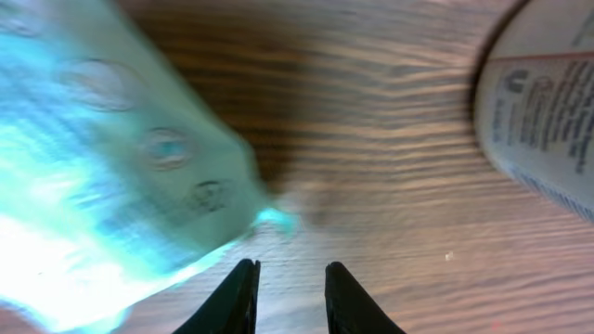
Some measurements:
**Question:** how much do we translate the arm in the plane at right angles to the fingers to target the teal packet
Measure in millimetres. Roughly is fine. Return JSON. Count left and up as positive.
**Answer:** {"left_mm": 39, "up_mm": 35}

